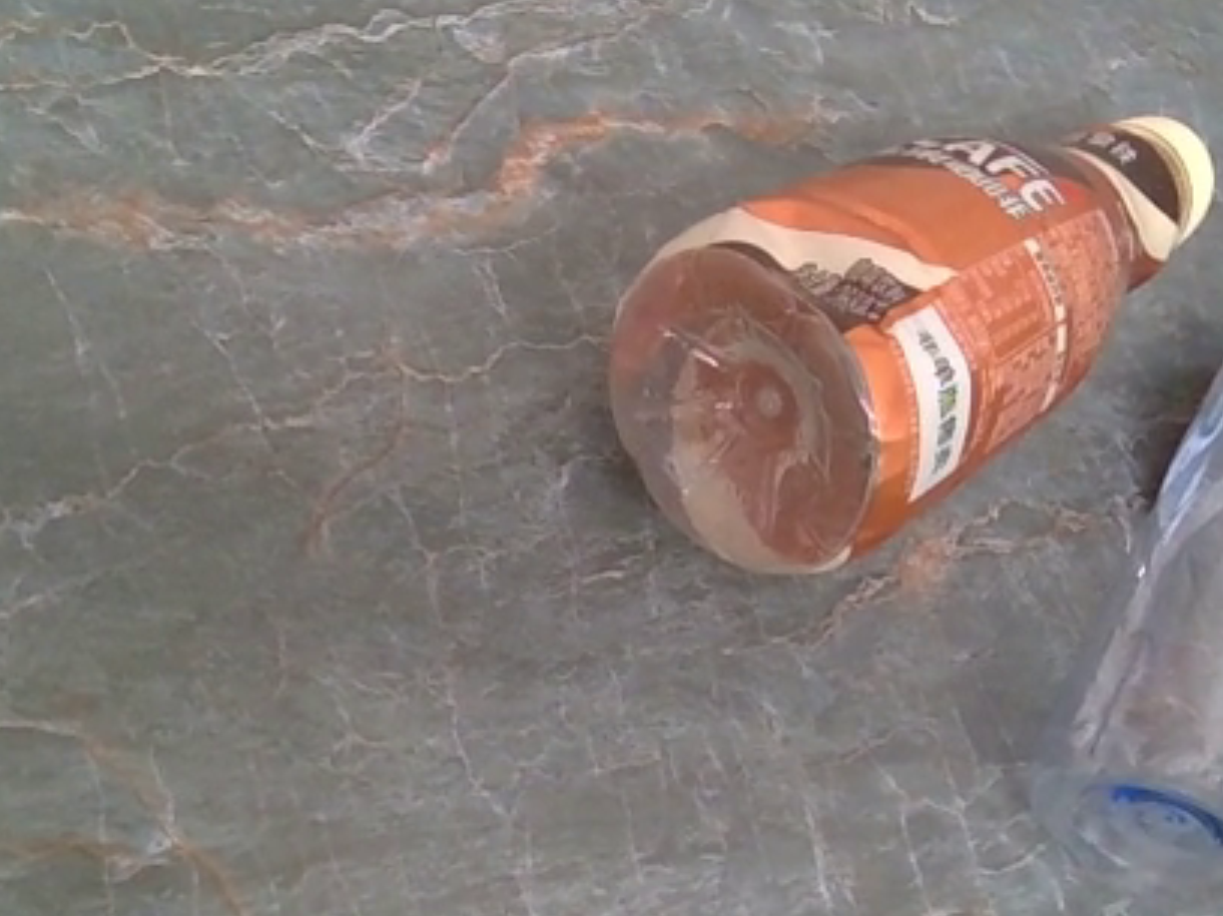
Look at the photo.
1. Please work out how wide the bottle seen at (836,343) is. A rough figure will do.
0.05 m
2. i need the depth for the bottle seen at (836,343)
A rough figure will do.
0.17 m
